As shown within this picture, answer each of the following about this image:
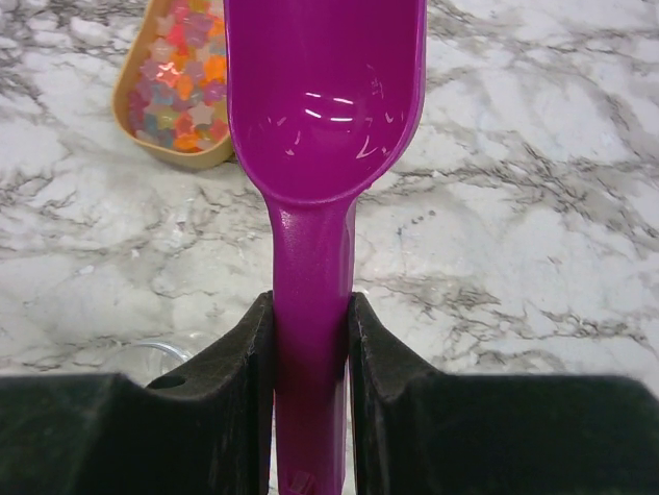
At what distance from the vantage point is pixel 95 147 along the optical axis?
36.5 centimetres

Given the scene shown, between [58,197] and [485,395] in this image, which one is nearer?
[485,395]

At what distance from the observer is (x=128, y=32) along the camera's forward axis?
381mm

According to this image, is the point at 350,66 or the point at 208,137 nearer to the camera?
the point at 350,66

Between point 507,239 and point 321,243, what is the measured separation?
0.30 meters

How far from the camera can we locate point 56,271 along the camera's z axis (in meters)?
0.35

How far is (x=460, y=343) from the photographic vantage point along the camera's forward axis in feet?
1.18

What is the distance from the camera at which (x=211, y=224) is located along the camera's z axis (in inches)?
14.25

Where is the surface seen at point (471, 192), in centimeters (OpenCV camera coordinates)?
(13.3, -5.2, 38.0)

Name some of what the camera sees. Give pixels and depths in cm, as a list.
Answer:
- glossy purple plastic scoop (322, 122): 12.4 cm

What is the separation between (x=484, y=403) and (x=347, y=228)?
95mm

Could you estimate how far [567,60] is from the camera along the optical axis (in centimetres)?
40.5

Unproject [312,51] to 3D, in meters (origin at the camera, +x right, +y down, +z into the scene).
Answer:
(-0.005, -0.058, 0.120)

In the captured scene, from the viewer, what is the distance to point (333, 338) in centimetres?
13.0

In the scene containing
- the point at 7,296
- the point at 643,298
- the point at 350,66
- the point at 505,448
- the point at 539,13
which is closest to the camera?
the point at 505,448

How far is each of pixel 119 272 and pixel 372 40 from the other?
0.32 meters

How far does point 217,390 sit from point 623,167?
0.46 meters

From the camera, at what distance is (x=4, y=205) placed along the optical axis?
354 millimetres
